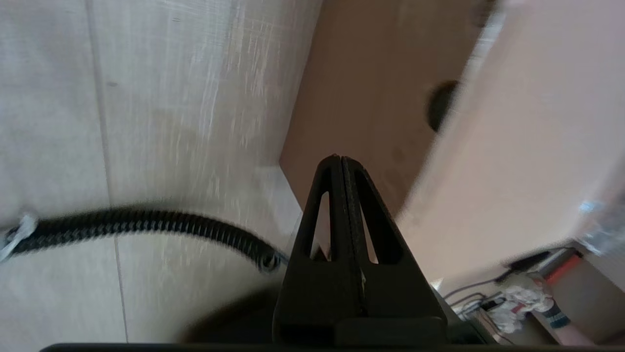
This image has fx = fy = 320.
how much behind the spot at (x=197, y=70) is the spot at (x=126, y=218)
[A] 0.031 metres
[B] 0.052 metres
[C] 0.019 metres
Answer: [B]
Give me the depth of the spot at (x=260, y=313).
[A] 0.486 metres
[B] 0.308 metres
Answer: [A]
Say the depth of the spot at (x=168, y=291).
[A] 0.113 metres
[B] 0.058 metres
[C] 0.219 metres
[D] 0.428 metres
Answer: [D]
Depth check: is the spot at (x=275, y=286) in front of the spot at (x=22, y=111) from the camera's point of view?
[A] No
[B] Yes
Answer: [A]
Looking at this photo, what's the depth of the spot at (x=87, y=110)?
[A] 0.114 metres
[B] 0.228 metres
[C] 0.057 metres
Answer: [B]
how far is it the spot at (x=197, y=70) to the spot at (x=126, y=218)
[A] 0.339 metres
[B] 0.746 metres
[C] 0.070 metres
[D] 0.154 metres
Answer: [D]
